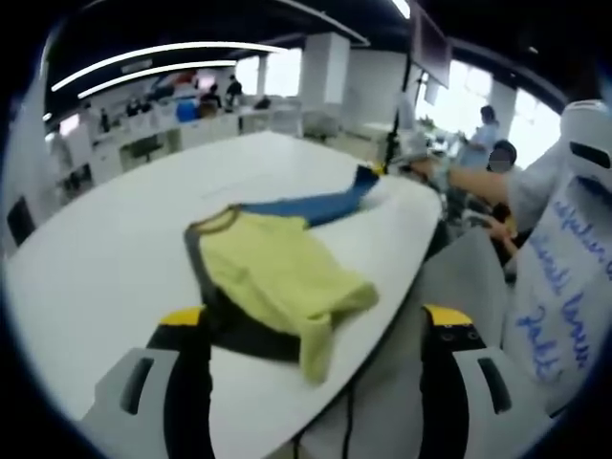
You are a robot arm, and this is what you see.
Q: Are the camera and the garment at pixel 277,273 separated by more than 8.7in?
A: yes
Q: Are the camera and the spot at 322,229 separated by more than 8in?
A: yes
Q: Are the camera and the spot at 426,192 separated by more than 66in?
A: no
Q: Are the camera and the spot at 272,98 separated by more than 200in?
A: no
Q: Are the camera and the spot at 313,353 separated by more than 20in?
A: no
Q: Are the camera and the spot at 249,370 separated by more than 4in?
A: yes
